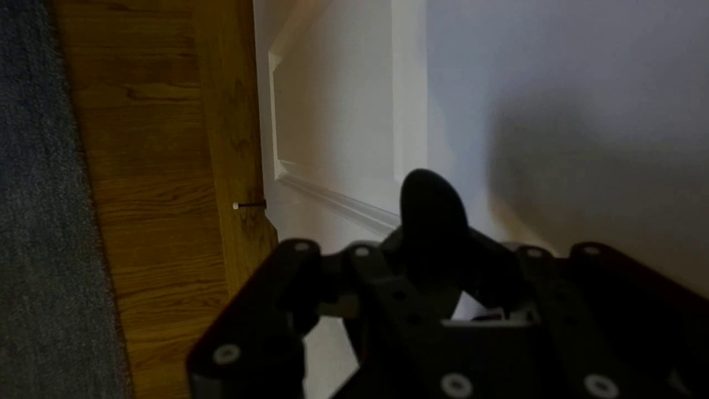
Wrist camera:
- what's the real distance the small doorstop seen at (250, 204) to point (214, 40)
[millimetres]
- 408 mm
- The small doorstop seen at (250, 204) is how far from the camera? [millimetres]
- 1053 mm
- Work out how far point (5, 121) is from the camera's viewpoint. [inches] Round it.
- 33 in
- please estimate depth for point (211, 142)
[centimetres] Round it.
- 100 cm
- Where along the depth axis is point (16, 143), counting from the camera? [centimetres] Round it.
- 86 cm
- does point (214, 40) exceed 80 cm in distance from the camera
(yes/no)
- Yes
